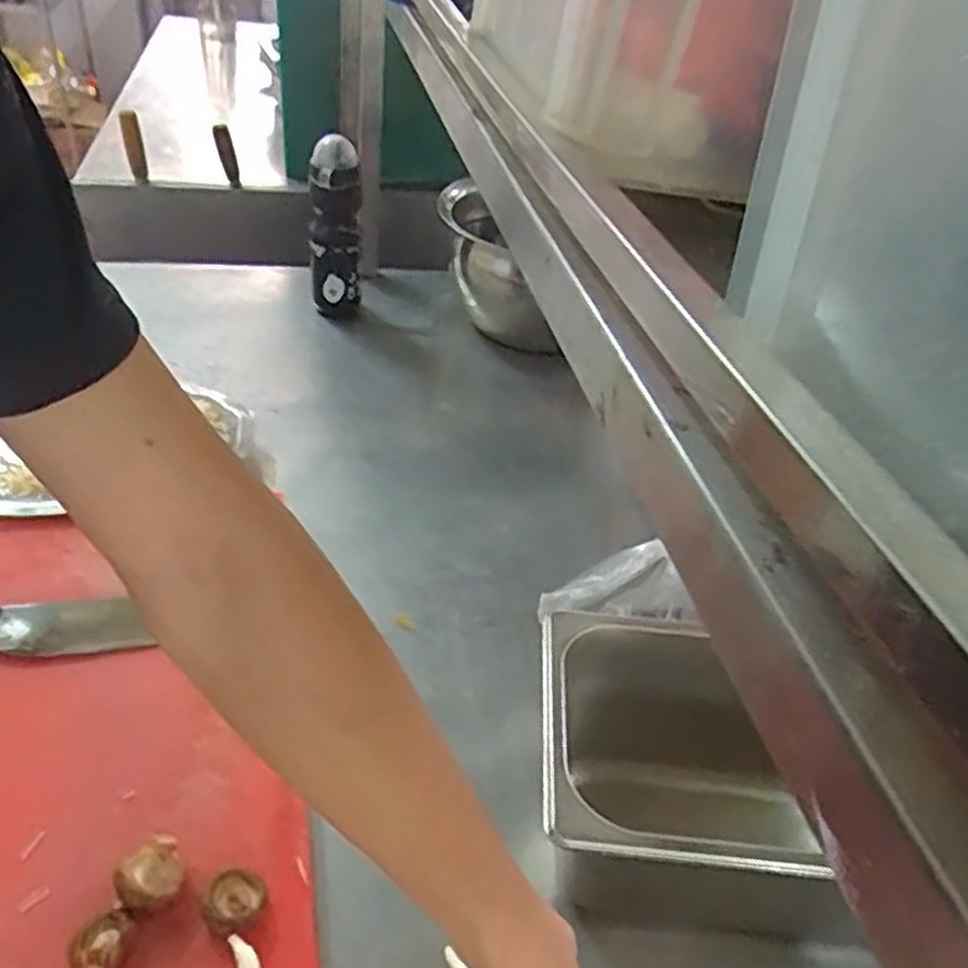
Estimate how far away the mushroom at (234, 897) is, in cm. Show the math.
Opposite edges: (228, 868), (228, 935)
Real size ≈ 4.1 cm
Apparent size = 935 − 868 = 67 px
Focal length ≈ 800 px
Depth = focal length × real size / apparent size = 800 × 4.1 / 67 = 49.0 cm
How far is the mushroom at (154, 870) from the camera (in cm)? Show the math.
Opposite edges: (152, 837), (152, 914)
Real size ≈ 4.7 cm
Apparent size = 914 − 837 = 77 px
Depth = focal length × real size / apparent size = 800 × 4.7 / 77 = 48.8 cm
